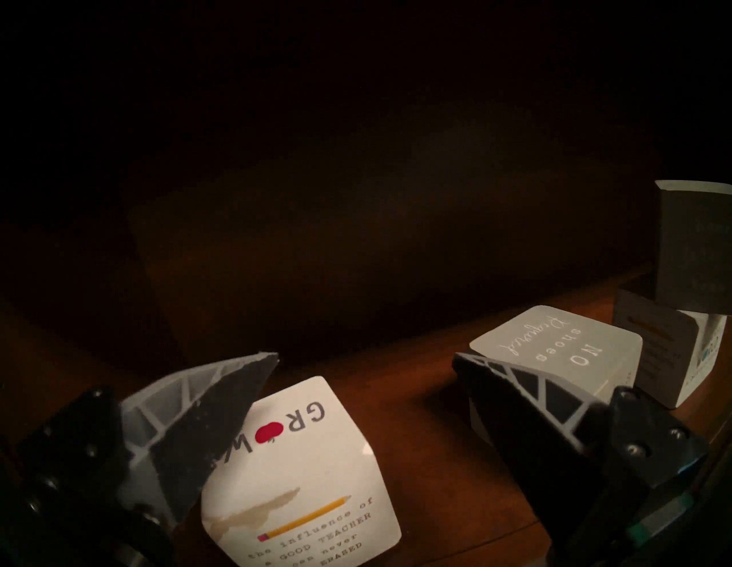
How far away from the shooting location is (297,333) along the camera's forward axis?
1.221 feet

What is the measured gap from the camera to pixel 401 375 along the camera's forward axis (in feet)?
0.911

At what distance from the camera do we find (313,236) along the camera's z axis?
339 millimetres

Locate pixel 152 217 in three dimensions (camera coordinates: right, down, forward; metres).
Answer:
(-0.257, -0.078, 0.308)

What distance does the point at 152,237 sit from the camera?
0.315 metres

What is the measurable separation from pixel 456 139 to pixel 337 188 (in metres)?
0.158

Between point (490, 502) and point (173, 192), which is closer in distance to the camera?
point (490, 502)

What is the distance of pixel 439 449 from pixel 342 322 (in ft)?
0.709

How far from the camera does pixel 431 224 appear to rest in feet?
1.155

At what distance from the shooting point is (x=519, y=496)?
5.38 inches

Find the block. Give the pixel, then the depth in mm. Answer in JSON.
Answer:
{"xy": [309, 467], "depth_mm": 107}

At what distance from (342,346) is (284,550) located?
0.879ft

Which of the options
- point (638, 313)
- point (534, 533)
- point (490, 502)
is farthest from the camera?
point (638, 313)

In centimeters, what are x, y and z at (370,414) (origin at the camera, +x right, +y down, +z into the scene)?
(0.6, 11.5, 23.6)

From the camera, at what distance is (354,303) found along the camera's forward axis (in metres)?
0.370

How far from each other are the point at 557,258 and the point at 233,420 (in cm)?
45.5

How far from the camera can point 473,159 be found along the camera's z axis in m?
0.335

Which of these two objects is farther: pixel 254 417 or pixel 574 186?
pixel 574 186
